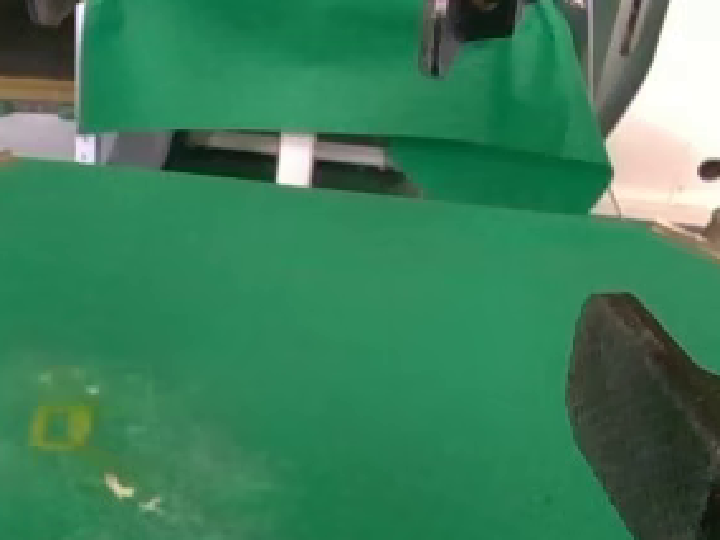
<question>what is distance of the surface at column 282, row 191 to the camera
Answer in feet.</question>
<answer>2.6 ft</answer>
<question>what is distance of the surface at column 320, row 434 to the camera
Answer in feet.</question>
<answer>1.9 ft</answer>
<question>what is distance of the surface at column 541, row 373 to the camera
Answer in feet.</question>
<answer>2.2 ft</answer>
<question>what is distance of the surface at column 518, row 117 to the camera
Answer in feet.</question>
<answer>4.3 ft</answer>
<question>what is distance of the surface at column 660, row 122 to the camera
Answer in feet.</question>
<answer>6.1 ft</answer>
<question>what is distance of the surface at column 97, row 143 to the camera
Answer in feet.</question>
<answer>4.5 ft</answer>
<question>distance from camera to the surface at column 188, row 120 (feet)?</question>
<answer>4.2 ft</answer>
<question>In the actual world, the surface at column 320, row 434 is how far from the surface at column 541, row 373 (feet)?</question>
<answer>0.5 ft</answer>
